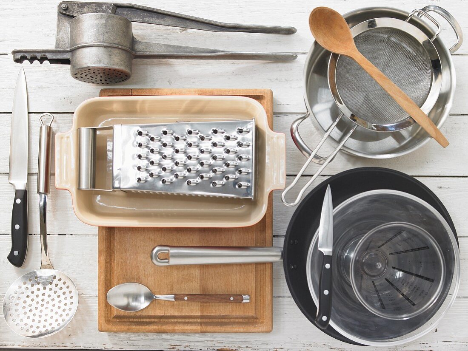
**Compute the depth of the chef's knife at <19, 171> in camera coordinates.**
853 millimetres

**what is distance of the beige ceramic baking dish to the camera**
824 millimetres

**What distance separates point <36, 58> from the camera?**
808 millimetres

**Quick one: depth of the black frying pan at <305, 233>?**
790 millimetres

**The chef's knife at <19, 171> from the beige ceramic baking dish at <167, 204>, distance?**
249 millimetres

**I want to know how far the metal ladle at <46, 284> is from the camera.**
861 millimetres

